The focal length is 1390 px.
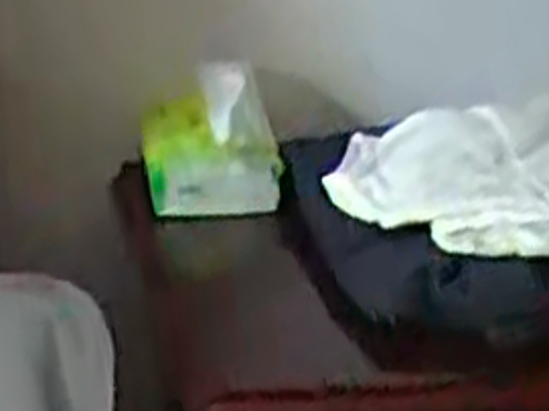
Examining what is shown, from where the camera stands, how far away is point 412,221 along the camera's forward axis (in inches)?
39.69

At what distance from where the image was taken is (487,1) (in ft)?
4.344

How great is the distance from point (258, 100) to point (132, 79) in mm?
108

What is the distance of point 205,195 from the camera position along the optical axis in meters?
1.063

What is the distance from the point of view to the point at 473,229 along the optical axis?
38.36 inches

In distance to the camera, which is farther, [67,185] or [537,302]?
[67,185]

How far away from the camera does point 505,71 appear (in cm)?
135.5

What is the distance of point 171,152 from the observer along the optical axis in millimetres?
1080

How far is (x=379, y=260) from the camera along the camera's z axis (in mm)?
939

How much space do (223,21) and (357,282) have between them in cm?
32.0

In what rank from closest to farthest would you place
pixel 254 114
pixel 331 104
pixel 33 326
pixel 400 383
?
1. pixel 400 383
2. pixel 33 326
3. pixel 254 114
4. pixel 331 104

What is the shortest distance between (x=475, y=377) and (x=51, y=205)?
481mm

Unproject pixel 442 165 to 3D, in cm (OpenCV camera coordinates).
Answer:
(12.5, -3.0, 104.4)

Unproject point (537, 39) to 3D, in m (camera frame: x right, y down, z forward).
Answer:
(0.263, -0.166, 1.407)

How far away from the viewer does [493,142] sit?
1069mm

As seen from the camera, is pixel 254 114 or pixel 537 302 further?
pixel 254 114

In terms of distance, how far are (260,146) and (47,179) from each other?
0.651ft

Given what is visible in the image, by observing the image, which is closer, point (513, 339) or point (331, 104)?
point (513, 339)

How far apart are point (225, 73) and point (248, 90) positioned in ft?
0.078

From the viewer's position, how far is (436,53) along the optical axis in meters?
1.290

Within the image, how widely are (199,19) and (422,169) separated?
0.727ft

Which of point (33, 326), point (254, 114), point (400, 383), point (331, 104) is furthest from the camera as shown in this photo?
point (331, 104)

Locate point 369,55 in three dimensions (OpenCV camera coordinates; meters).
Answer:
(0.084, -0.132, 1.236)
